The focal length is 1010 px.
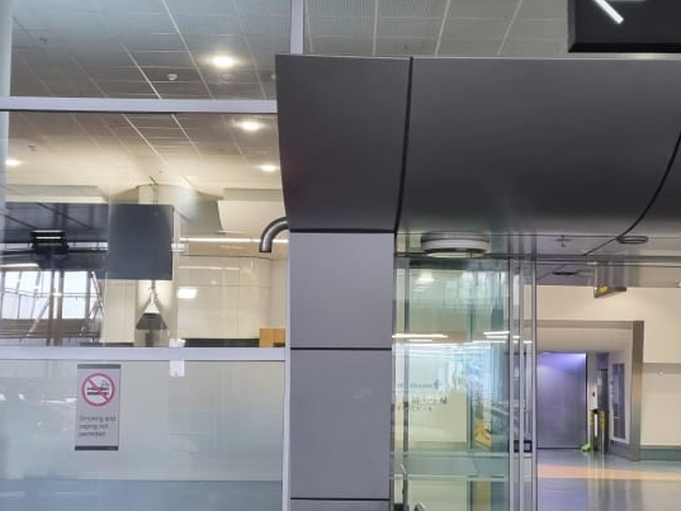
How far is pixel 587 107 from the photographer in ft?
14.9

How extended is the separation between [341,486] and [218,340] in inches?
53.3

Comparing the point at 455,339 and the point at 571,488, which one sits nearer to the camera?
the point at 455,339

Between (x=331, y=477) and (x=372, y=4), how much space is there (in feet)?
10.1

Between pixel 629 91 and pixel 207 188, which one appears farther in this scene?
pixel 207 188

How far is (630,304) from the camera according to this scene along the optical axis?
2287cm

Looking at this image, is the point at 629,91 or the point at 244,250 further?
the point at 244,250

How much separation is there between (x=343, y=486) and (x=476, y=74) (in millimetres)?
2250

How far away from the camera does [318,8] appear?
6.48 metres

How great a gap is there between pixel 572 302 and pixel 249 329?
17351 mm

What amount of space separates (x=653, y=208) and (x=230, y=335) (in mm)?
2599

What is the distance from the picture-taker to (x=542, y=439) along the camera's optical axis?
100 ft

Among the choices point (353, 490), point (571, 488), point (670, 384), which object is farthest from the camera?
point (670, 384)

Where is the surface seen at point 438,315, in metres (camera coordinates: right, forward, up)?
(0.60, 6.13, -0.36)

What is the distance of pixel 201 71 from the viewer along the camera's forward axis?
6.48 meters

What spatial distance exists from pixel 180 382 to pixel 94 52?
2280mm

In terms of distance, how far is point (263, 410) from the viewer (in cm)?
611

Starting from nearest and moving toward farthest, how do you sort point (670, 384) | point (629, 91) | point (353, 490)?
1. point (629, 91)
2. point (353, 490)
3. point (670, 384)

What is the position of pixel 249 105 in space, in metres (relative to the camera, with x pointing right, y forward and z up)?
(-0.57, 6.32, 0.93)

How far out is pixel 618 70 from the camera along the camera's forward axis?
4405 mm

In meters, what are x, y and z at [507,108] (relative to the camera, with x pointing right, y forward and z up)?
(0.75, 4.54, 0.66)

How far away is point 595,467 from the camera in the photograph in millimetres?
21135

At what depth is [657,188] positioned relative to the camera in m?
4.98
